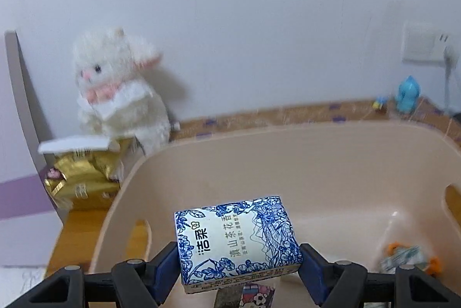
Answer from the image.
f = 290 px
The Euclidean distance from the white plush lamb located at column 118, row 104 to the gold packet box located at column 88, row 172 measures 10.9cm.
